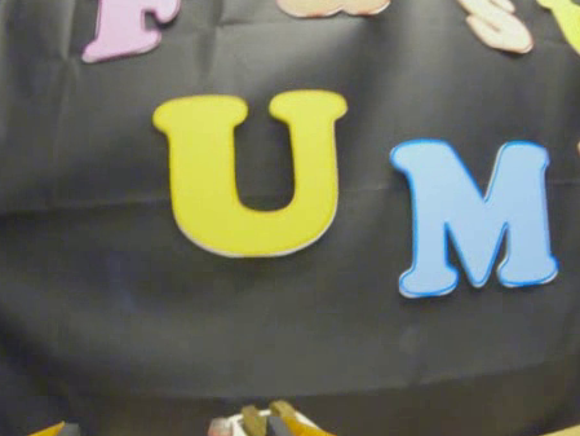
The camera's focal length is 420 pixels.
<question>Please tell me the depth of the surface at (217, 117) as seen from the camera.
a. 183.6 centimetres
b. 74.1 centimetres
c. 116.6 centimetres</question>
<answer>b</answer>
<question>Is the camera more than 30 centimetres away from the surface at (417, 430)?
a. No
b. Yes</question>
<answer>b</answer>
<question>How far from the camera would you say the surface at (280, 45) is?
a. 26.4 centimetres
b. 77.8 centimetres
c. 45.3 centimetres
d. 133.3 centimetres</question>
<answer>b</answer>
